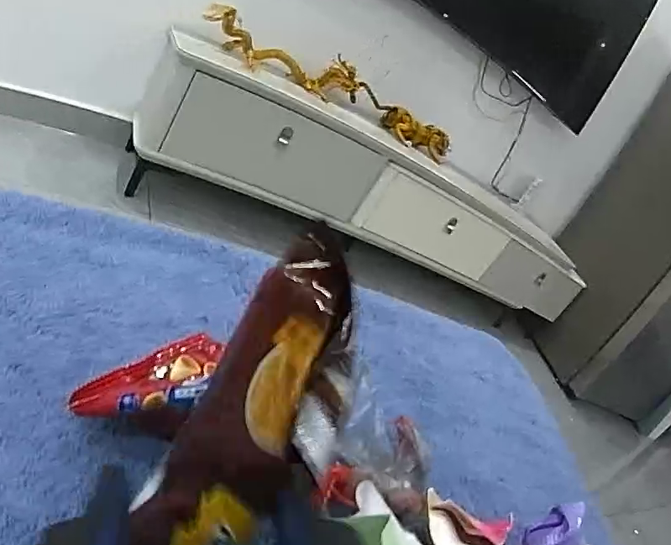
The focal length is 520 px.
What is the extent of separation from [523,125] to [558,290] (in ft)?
2.21

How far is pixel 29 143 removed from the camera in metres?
1.18

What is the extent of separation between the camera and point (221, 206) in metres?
1.46

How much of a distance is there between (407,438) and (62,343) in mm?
161

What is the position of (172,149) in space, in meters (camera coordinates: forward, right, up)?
(1.192, -0.383, 0.309)

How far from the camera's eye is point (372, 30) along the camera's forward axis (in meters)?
1.46

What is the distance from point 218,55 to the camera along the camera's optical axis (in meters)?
1.18

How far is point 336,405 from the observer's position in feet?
0.39

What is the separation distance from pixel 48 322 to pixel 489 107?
182.3 cm

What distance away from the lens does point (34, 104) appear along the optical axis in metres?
1.25

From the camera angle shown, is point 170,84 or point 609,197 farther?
point 609,197

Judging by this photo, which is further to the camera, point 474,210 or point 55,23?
point 474,210

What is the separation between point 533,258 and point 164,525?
1.93m

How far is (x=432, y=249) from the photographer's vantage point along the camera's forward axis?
1690 millimetres

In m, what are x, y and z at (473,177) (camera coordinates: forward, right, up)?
(1.919, 0.539, 0.367)

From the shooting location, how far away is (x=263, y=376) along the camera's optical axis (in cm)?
10.8
